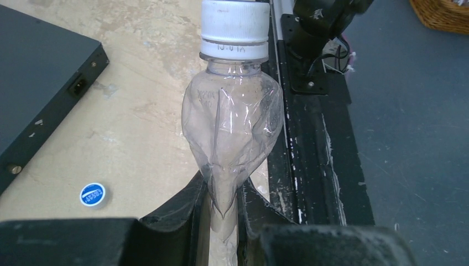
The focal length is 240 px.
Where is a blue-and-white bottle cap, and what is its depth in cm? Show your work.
Location: (93, 191)
Edge pixels: (93, 183), (93, 206)
Size in pixels = 206 - 183 = 23 px
Actual size ~ 2.9 cm
Depth = focal length * actual size / size in pixels = 240 * 2.9 / 23 = 30.3 cm
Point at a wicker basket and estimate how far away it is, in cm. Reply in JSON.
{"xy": [442, 15], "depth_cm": 53.4}
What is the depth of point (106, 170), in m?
0.320
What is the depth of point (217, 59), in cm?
10.5
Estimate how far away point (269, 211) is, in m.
0.082
